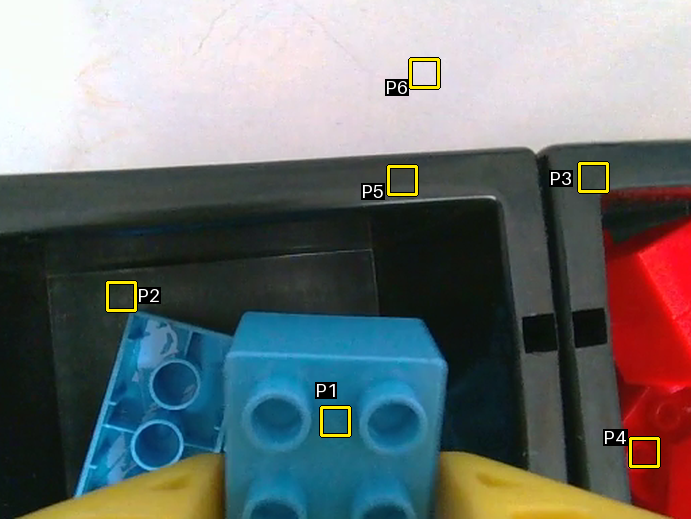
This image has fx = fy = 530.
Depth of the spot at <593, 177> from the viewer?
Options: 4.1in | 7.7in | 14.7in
4.1in
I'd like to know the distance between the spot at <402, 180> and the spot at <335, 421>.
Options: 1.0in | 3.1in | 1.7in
1.7in
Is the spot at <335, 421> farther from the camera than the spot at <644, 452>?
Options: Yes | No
No
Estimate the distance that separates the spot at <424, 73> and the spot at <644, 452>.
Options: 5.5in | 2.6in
5.5in
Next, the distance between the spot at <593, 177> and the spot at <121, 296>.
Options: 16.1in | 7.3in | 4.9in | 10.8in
4.9in
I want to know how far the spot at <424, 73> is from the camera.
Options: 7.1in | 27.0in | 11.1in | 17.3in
7.1in
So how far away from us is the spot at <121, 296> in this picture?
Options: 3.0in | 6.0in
6.0in
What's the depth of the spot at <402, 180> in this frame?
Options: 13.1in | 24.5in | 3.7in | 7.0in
3.7in
